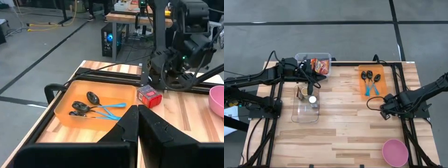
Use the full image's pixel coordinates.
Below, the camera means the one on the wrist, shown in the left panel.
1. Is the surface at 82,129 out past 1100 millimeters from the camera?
No.
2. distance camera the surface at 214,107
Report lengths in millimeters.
528 millimeters.
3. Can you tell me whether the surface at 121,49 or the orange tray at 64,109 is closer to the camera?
The orange tray at 64,109.
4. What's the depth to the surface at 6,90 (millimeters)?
2101 millimeters.
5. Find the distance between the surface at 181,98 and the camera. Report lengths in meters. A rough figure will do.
0.63 meters.
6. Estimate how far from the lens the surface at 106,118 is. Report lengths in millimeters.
546 millimeters.
